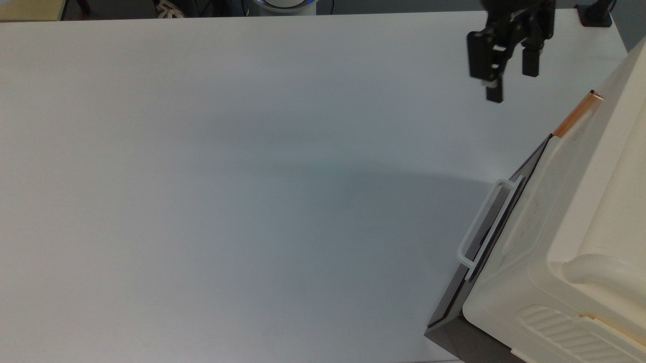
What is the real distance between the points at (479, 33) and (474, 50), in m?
0.021
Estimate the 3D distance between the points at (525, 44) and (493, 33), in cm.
9.4
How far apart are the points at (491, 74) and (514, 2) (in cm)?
8.2
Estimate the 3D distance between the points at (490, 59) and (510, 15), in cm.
5.4
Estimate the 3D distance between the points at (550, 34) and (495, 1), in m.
0.127
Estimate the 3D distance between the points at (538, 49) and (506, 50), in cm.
8.0
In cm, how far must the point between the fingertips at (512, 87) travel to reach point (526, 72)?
3.6
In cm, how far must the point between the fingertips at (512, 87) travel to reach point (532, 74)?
3.7
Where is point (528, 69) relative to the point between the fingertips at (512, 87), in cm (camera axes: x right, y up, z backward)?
2.6, 2.6, -0.7
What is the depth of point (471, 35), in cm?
52.9
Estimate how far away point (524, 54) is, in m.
0.606
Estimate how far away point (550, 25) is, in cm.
58.1
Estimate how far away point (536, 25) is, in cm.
55.5
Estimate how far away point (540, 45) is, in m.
0.585
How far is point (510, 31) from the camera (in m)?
0.535
